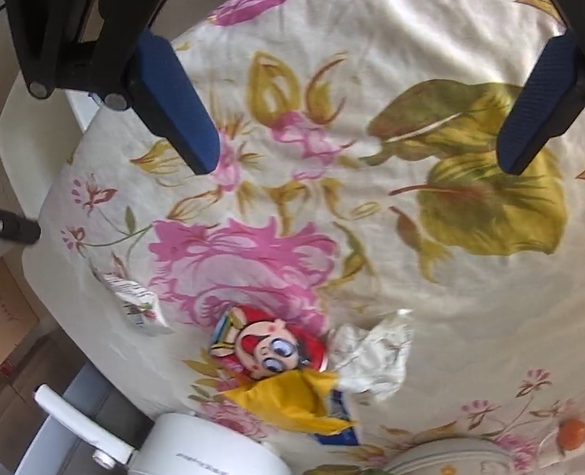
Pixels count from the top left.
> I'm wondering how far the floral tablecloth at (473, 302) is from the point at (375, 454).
Approx. 25.2 centimetres.
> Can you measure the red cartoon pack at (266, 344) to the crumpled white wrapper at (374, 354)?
Approx. 7.7 centimetres.
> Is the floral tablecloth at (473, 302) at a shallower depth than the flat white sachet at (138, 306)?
Yes.
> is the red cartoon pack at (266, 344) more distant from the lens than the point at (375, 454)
No.
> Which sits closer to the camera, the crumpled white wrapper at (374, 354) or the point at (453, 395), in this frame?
The crumpled white wrapper at (374, 354).
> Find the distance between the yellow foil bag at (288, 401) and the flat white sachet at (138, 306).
Approx. 16.3 centimetres.
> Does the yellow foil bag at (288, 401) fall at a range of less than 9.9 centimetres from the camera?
No.
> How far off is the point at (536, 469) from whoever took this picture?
Approx. 28.0 centimetres.
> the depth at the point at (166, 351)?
Approx. 33.5 centimetres.
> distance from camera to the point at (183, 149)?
Approx. 9.8 centimetres.
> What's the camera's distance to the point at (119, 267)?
Approx. 29.2 centimetres.
